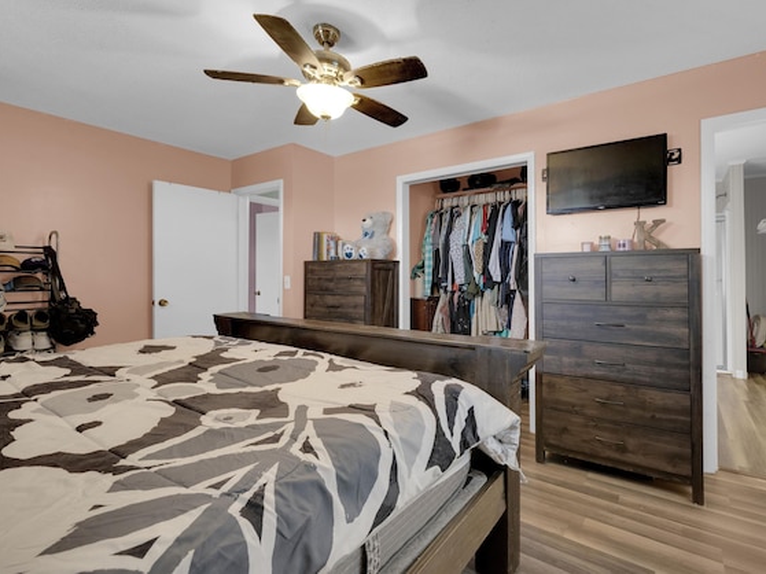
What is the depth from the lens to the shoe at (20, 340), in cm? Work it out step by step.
Edges: (7, 341), (33, 341)
Real size across the line of sight ≈ 17.4 cm
Apparent size = 33 - 7 = 26 px
Focal length ≈ 380 px
Distance from the camera = focal length · real size / apparent size = 380 · 17.4 / 26 = 254.3 cm
